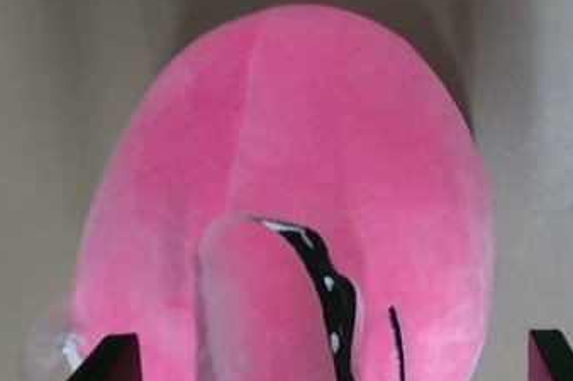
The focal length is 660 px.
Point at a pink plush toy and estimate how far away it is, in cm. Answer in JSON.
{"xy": [290, 227], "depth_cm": 16.2}
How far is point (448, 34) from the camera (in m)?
0.29
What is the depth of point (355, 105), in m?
0.21
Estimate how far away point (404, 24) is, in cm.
29.7
